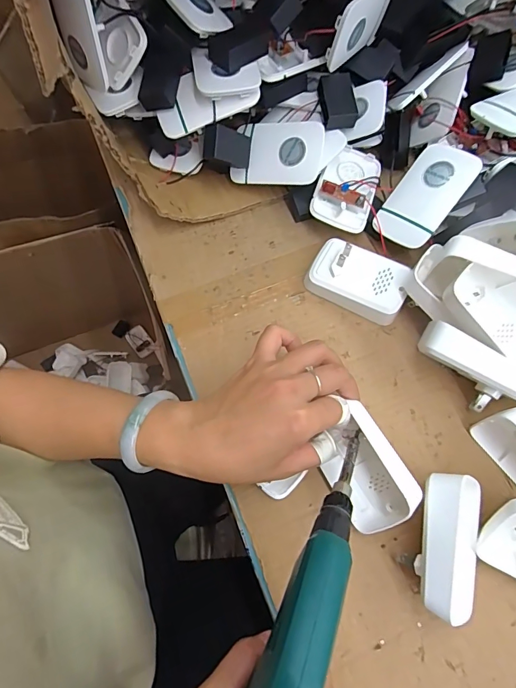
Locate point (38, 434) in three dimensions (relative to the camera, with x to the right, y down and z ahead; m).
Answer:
(-0.170, 0.070, 0.309)

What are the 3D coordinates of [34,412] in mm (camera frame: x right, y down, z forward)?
(-171, 52, 305)

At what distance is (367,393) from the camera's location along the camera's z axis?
0.358 metres

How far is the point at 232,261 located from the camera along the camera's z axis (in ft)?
1.325

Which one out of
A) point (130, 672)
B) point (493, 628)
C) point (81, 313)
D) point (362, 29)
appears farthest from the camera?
point (81, 313)

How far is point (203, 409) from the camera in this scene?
0.920ft

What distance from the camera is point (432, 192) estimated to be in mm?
368

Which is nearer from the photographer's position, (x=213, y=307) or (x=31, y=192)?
(x=213, y=307)

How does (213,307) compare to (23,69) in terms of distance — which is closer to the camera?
(213,307)

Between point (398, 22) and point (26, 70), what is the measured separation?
1.230 meters

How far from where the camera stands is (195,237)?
41.3 cm

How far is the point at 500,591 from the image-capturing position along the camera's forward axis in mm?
302

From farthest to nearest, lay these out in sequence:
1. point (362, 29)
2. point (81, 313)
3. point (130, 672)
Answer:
point (81, 313) > point (362, 29) > point (130, 672)

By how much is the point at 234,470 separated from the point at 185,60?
36.3cm

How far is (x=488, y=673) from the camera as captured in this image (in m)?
0.285

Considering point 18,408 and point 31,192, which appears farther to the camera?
point 31,192

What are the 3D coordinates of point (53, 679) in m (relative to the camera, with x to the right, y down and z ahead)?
(-0.117, 0.192, 0.228)

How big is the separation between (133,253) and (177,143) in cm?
51.5

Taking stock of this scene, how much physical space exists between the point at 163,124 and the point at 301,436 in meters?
0.313

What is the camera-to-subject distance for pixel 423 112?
1.391 feet

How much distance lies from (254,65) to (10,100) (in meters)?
1.139

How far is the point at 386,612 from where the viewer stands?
0.980 feet

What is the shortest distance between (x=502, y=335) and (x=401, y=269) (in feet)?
0.334
